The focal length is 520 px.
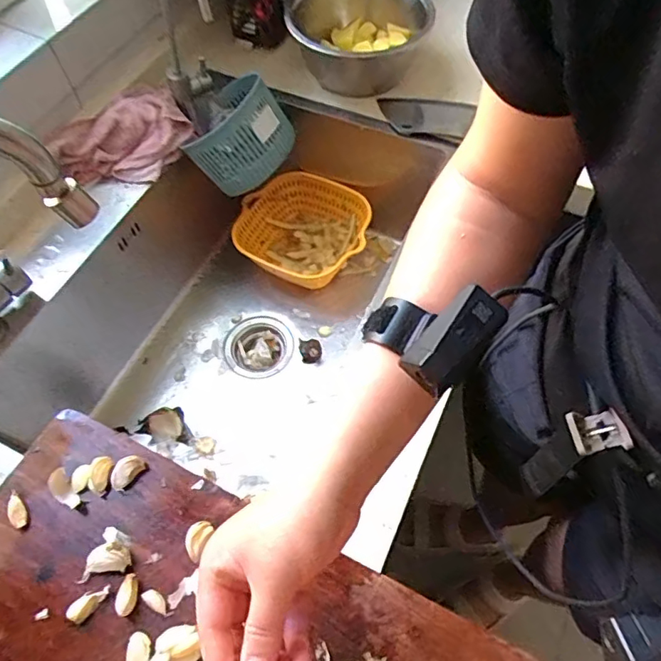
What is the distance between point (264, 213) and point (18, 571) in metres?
0.627

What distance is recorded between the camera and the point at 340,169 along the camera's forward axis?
1.045 meters

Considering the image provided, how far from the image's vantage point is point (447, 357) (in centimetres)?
30.2

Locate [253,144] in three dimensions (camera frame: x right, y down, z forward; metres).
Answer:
(-0.108, -0.259, 0.727)

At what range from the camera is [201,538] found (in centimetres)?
45.3

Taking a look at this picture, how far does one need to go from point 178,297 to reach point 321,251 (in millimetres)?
250

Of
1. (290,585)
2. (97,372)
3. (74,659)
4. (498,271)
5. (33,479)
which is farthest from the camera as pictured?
(97,372)

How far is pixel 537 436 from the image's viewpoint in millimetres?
502

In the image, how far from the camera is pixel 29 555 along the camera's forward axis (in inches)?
17.96

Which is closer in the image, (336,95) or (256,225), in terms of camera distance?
(336,95)

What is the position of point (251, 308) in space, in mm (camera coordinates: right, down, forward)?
(-133, -38, 874)

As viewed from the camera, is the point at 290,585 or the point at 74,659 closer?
the point at 290,585

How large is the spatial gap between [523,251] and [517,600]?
3.189ft

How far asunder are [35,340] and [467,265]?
20.67 inches

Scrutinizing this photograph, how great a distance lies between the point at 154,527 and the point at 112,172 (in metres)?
0.473

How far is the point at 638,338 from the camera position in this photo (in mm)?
287

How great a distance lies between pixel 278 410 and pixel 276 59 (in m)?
0.572

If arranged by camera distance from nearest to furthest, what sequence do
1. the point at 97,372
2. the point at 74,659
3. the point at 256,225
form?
the point at 74,659, the point at 97,372, the point at 256,225

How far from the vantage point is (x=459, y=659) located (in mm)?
419

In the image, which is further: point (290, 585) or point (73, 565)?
point (73, 565)

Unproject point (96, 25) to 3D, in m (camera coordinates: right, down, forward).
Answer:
(-0.289, -0.376, 0.645)

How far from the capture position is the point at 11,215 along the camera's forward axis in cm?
62.3

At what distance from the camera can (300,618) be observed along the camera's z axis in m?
0.338
